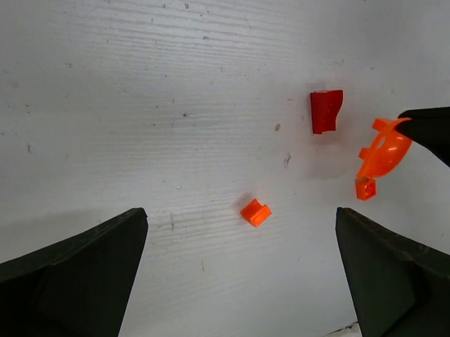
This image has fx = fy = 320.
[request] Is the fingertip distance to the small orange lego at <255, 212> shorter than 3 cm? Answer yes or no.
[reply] No.
